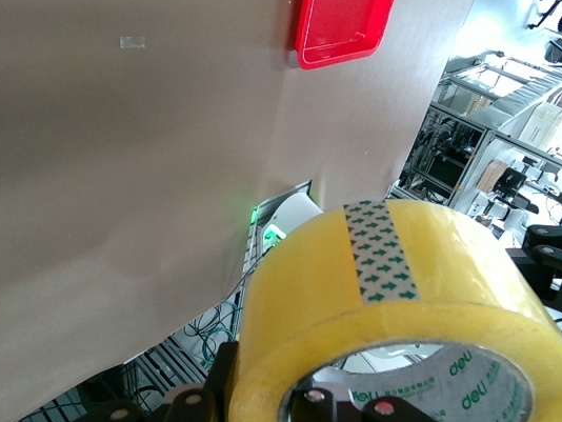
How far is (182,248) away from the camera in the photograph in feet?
2.567

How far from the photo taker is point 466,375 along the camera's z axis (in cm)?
15.9

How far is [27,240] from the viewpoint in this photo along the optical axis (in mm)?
526

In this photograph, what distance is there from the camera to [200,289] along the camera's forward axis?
91.2cm

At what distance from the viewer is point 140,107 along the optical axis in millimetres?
546

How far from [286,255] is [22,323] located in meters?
0.607

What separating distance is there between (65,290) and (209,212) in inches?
10.96

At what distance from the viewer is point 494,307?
0.323 feet

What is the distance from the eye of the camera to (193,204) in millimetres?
736

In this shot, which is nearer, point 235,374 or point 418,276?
point 418,276

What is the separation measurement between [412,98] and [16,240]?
110.9 centimetres

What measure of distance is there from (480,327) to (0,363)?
0.705 m

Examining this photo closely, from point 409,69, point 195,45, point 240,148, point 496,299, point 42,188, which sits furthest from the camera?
point 409,69

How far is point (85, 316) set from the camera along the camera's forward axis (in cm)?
68.0

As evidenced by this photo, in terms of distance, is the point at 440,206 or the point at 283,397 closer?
the point at 283,397

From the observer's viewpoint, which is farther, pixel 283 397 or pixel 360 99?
pixel 360 99

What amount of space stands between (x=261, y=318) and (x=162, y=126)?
522mm

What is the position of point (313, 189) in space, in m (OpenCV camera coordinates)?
(0.085, -0.055, 1.068)

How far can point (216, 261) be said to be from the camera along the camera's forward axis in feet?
2.948

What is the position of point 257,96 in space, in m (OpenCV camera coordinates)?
(-0.041, -0.199, 0.709)

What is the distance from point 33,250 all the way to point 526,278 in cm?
56.2

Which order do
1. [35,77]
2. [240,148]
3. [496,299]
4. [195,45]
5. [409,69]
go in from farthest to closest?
[409,69] → [240,148] → [195,45] → [35,77] → [496,299]

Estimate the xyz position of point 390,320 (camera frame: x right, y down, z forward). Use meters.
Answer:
(0.027, 0.027, 0.100)
